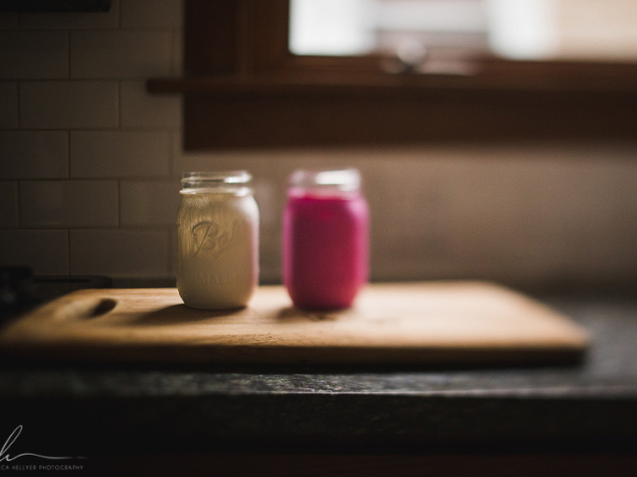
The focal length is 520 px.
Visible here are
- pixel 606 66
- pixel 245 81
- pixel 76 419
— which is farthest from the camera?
pixel 606 66

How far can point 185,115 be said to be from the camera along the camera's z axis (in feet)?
2.10

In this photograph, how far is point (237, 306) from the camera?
588 mm

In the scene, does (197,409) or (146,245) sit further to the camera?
(146,245)

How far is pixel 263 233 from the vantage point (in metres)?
0.78

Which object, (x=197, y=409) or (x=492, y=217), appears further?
(x=492, y=217)

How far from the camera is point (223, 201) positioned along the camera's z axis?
1.90 feet

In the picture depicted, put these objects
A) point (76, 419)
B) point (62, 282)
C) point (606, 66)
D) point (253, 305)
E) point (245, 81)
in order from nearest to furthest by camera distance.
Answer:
point (76, 419), point (62, 282), point (253, 305), point (245, 81), point (606, 66)

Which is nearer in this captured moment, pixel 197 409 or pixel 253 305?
pixel 197 409

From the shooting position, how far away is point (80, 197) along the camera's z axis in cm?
51

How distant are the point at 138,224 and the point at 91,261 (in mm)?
59

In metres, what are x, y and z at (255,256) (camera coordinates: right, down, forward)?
(-0.07, 0.02, 0.59)

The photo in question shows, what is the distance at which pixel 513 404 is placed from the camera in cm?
46

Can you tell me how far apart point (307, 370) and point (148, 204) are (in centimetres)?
23

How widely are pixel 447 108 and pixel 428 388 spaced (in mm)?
544

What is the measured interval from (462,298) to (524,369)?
223 mm

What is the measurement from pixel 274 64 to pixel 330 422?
0.51m

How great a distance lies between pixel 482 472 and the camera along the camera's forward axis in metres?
0.47

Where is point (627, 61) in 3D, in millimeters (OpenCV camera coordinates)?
(544, -313, 923)

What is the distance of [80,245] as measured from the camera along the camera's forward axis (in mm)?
505

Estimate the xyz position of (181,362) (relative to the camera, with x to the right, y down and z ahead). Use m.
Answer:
(-0.13, 0.12, 0.50)

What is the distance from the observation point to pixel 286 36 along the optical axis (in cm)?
72

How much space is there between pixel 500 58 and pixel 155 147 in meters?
0.64
